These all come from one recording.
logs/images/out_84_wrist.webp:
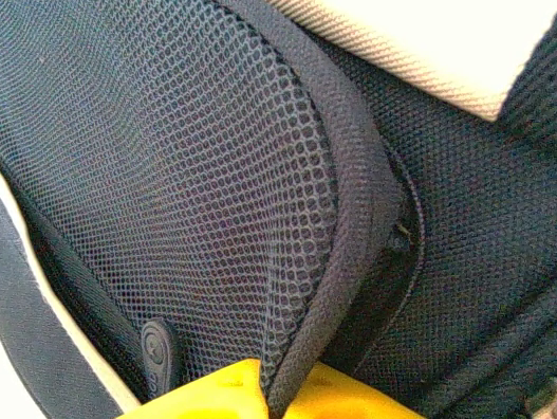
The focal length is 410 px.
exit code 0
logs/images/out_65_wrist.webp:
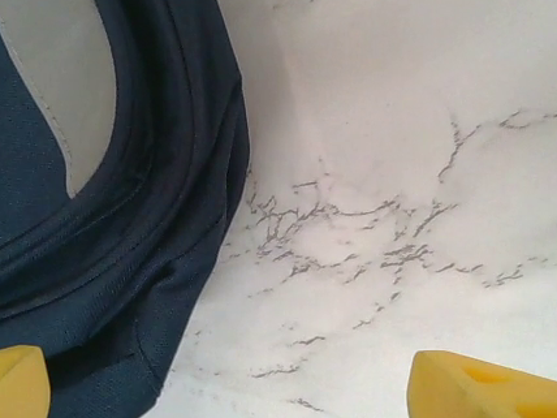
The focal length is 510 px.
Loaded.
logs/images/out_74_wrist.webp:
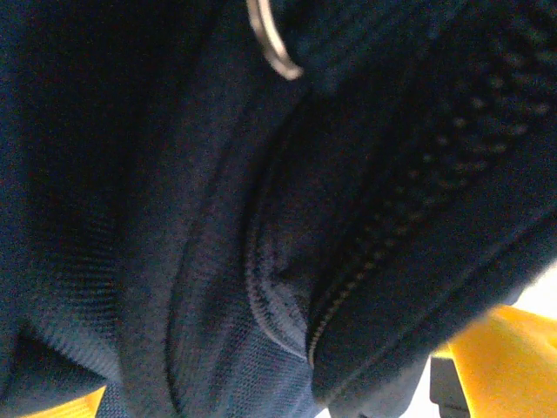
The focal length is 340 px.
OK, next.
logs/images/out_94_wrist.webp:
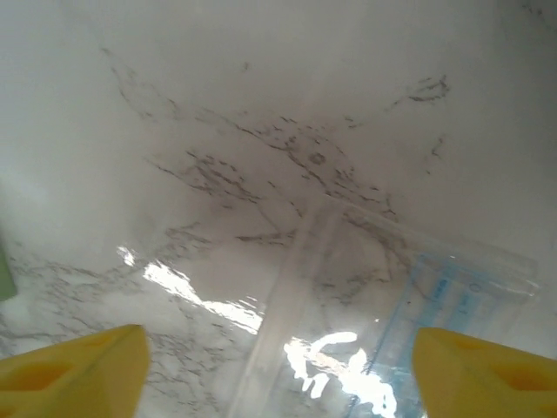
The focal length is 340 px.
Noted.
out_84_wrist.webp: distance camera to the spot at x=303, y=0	94 millimetres
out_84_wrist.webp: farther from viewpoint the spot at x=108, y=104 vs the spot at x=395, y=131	the spot at x=108, y=104
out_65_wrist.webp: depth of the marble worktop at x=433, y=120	155 millimetres
